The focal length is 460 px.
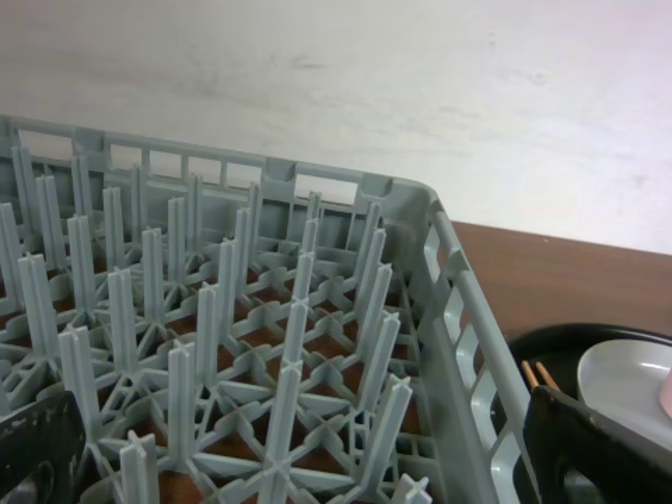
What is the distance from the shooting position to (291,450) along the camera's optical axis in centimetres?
26.8

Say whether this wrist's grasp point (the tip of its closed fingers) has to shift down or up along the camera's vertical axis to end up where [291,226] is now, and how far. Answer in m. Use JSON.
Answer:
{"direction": "up", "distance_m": 0.061}

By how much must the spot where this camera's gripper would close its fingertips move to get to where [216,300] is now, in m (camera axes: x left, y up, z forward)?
(0.063, 0.006, 0.166)

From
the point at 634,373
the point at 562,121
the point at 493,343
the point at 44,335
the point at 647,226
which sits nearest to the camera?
the point at 493,343

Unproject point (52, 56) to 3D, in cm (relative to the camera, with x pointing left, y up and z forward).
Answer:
(35.4, 24.4, 54.1)

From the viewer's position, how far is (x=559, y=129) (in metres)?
0.584

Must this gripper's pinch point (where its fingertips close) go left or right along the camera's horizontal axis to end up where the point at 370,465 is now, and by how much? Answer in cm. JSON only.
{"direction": "right", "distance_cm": 2.5}

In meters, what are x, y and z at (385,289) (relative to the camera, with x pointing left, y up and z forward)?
(-0.033, -0.026, 0.317)

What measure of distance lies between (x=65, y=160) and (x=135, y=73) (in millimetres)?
170

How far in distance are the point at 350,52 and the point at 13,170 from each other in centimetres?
39.3

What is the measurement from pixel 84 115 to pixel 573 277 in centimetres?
65.0

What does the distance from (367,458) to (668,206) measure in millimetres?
607

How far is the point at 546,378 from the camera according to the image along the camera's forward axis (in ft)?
1.234

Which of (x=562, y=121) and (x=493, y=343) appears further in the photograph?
(x=562, y=121)

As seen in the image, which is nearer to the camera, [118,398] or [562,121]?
[118,398]

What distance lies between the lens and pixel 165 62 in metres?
0.545

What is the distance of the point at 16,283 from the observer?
321 mm

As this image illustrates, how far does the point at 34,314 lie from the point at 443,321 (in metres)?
0.267

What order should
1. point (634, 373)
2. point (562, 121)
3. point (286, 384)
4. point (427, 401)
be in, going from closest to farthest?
1. point (286, 384)
2. point (427, 401)
3. point (634, 373)
4. point (562, 121)

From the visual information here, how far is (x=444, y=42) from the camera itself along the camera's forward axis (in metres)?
0.536

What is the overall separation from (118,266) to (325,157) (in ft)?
1.039

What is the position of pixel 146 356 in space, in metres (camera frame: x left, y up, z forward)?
(0.134, -0.073, 0.311)

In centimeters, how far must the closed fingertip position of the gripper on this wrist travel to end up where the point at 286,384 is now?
13.3

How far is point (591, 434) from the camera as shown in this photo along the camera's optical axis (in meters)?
0.077

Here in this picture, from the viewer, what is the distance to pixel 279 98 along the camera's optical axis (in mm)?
566

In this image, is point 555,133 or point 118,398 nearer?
point 118,398

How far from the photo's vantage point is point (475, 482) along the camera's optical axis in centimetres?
23.1
